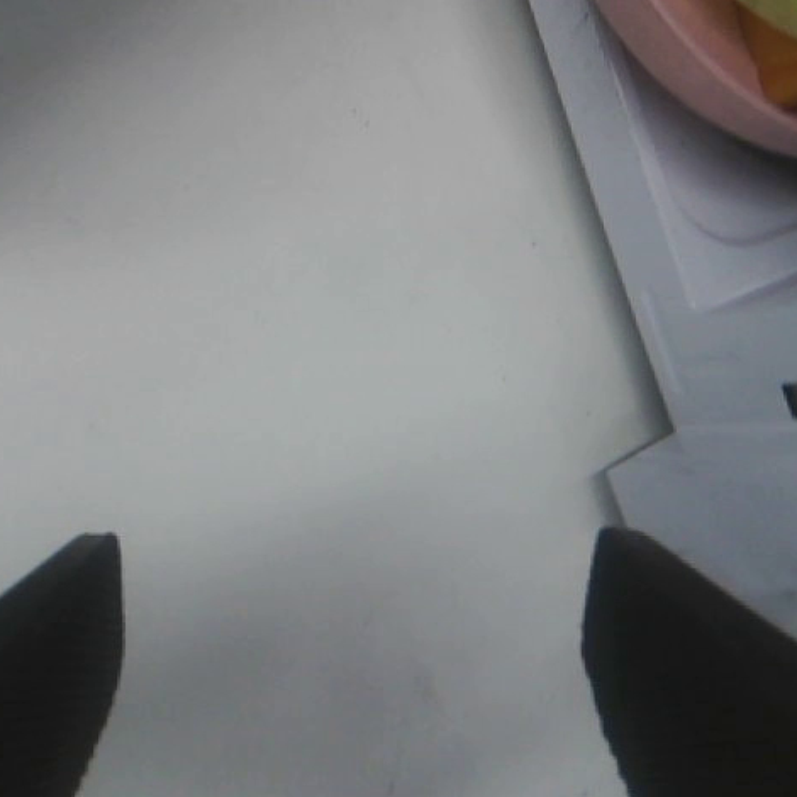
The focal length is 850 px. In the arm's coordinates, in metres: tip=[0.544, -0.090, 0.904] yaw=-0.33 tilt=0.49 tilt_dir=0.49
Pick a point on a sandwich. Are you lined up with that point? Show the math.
Sandwich: pixel (787, 50)
Going straight down, the gripper lands at: (169, 465)
Gap right in the image ≈ 0.196 m
Gap up in the image ≈ 0.139 m
Image right, in the arm's axes = (cos(yaw), sin(yaw)) = (cos(-0.33), sin(-0.33)) = (0.946, -0.324)
Image up, in the arm's axes = (-sin(yaw), cos(yaw)) = (0.324, 0.946)
Move = gap right × image right + gap up × image up = 0.196 × (0.946, -0.324) + 0.139 × (0.324, 0.946) = (0.230, 0.068) m
Goal = tip + move = (0.544, -0.090) + (0.230, 0.068) = (0.774, -0.022) m
Length of the move = √(0.230² + 0.068²) = 0.240 m
Lined up (within 0.02 m)? 0.240 ≥ 0.02, so no
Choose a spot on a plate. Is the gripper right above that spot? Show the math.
Plate: pixel (731, 83)
Going straight down, the gripper lands at: (169, 465)
Gap right in the image ≈ 0.150 m
Gap up in the image ≈ 0.116 m
Image right, in the arm's axes = (cos(yaw), sin(yaw)) = (cos(-0.33), sin(-0.33)) = (0.946, -0.324)
Image up, in the arm's axes = (-sin(yaw), cos(yaw)) = (0.324, 0.946)
Move = gap right × image right + gap up × image up = 0.150 × (0.946, -0.324) + 0.116 × (0.324, 0.946) = (0.179, 0.061) m
Goal = tip + move = (0.544, -0.090) + (0.179, 0.061) = (0.723, -0.029) m
Length of the move = √(0.179² + 0.061²) = 0.189 m
Lined up (within 0.02 m)? 0.189 ≥ 0.02, so no
